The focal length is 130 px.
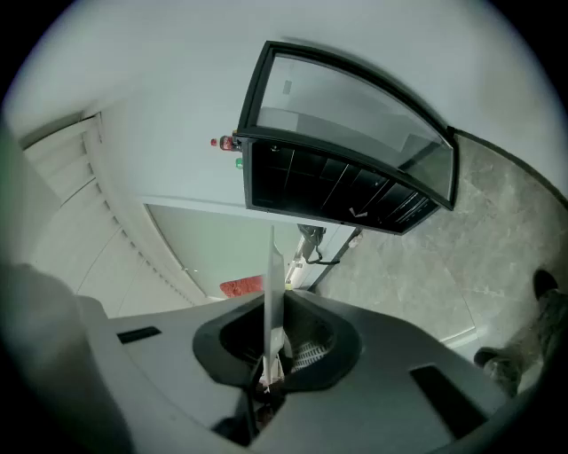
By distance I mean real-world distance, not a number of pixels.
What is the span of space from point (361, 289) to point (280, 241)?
3.370 feet

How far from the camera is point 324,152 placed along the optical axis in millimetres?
337

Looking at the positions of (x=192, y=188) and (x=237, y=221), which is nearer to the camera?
(x=192, y=188)

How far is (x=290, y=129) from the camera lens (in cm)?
33.0

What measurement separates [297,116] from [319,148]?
129 mm

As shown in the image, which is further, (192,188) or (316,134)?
(192,188)

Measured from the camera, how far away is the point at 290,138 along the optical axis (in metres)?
0.32

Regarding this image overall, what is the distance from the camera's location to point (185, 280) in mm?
2730

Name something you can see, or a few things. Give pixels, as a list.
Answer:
- plate (272, 293)

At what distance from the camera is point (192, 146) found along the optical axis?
72.6 cm

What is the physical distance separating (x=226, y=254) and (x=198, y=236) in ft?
1.57

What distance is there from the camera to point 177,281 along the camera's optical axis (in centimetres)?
254.7

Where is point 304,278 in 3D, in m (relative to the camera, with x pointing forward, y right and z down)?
(2.013, 0.340, 0.835)

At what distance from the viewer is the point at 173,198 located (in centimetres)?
104.4

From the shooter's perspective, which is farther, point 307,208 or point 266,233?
point 266,233

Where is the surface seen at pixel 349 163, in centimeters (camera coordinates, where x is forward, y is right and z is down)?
(36.0, 19.9, -18.8)

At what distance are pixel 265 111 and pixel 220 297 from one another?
481.0 cm

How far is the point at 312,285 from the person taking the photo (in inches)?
86.69
